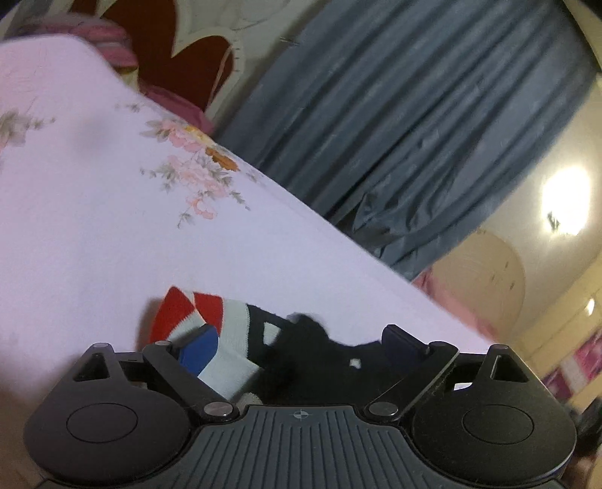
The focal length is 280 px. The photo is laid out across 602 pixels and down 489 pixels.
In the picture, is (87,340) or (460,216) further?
(460,216)

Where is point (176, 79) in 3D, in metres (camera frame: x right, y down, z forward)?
(-0.610, -0.882, 1.068)

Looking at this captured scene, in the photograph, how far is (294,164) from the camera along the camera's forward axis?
1327 millimetres

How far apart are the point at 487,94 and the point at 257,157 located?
1.28 metres

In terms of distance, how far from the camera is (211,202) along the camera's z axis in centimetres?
25.0

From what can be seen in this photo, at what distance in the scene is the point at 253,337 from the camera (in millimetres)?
158

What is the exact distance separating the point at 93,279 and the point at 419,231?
1.51 m

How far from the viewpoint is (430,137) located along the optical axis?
47.01 inches

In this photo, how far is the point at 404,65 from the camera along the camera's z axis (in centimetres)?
103.8

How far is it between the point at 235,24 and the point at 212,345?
147.9 centimetres

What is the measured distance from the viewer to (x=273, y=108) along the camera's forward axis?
1.17 m

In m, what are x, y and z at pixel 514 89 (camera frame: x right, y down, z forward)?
(1.170, -0.943, 0.990)

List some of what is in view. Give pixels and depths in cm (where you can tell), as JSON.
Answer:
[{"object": "floral bed sheet", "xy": [113, 226], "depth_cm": 15.3}, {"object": "small knitted garment", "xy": [211, 316]}]

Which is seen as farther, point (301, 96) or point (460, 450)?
point (301, 96)

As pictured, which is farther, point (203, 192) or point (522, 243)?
point (522, 243)

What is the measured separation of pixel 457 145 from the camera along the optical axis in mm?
1218

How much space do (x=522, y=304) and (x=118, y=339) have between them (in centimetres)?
277.8

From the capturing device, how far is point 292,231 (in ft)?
1.04
